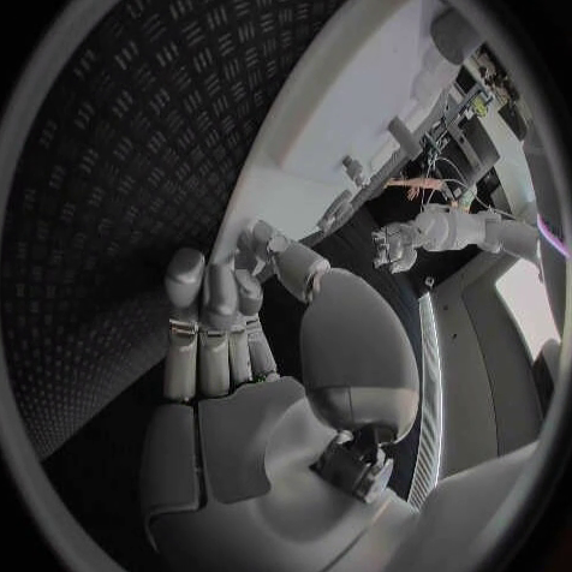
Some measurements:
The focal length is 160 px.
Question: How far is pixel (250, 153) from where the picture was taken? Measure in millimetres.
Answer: ~70 mm

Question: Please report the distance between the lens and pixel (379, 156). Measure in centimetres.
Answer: ~20.2 cm

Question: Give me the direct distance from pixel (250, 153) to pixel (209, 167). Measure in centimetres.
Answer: ~2.2 cm

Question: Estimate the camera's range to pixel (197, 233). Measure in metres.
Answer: ~0.087 m

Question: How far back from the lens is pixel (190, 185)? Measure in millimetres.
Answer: ~60 mm

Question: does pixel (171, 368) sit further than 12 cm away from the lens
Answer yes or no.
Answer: no

